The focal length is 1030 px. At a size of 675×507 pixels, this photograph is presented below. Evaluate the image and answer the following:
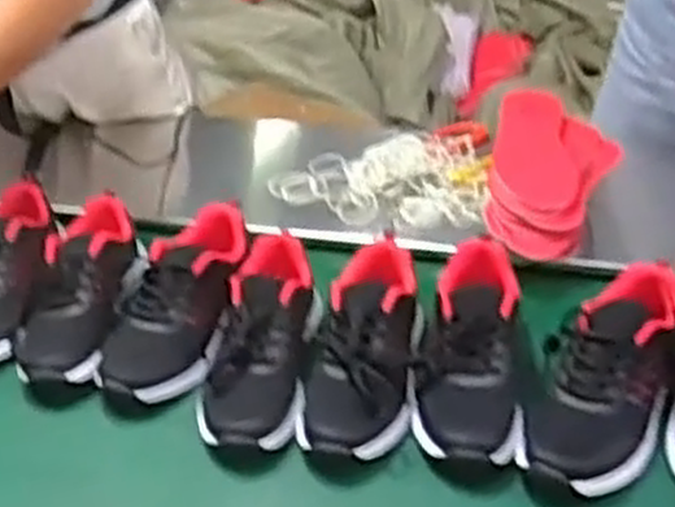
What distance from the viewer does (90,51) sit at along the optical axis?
1.288 m

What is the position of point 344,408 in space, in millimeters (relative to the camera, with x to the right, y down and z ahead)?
(6, 138, 912)

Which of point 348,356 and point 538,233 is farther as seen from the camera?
point 538,233

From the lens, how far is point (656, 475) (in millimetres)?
866

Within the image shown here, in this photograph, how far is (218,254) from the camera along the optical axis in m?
1.053

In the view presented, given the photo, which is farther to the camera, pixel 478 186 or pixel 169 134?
pixel 169 134

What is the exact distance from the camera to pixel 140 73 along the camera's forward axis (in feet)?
4.379

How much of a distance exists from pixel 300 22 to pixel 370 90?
0.691 ft

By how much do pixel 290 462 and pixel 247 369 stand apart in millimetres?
93

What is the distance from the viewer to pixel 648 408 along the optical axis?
0.899m

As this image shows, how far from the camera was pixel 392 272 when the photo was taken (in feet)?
3.345

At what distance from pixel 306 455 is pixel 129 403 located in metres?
0.185

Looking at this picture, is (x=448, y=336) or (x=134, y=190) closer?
(x=448, y=336)

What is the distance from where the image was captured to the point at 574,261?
106.4 centimetres

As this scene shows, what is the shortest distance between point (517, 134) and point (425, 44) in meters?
1.086

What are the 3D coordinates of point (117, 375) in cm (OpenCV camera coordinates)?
(-21.9, 12.1, 101.4)

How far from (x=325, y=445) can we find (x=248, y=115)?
1153mm

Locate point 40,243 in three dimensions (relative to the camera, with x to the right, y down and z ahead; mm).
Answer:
(-319, -10, 1090)

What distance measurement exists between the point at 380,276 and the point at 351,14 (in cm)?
135.9

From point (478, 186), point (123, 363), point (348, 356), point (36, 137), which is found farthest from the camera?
point (36, 137)

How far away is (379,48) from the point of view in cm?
222.4

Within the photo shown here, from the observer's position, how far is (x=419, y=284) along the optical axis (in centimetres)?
103.4

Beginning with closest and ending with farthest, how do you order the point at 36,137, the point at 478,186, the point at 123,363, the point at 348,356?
1. the point at 348,356
2. the point at 123,363
3. the point at 478,186
4. the point at 36,137
